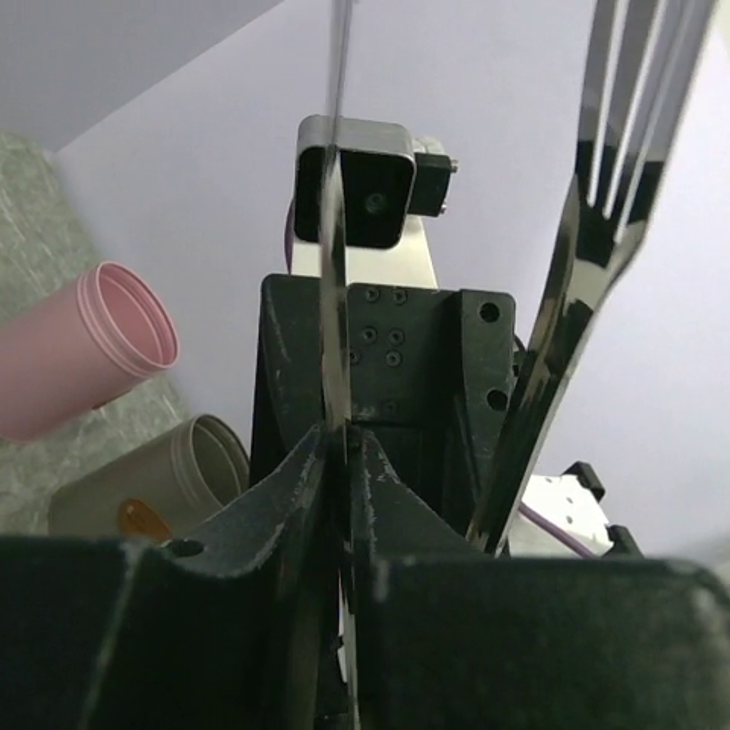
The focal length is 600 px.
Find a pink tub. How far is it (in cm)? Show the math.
Pixel: (64, 358)
Edge pixels: (34, 304), (94, 407)
Size in pixels = √((94 − 34)² + (407 − 304)²) = 119 px
Physical size ≈ 10.2 cm
Depth = focal length × physical size / size in pixels = 600 × 10.2 / 119 = 51.4 cm
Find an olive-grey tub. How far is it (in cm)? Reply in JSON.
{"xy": [163, 478], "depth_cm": 49.8}
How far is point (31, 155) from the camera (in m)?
0.787
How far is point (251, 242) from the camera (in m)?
0.856
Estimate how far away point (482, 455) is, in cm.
17.9
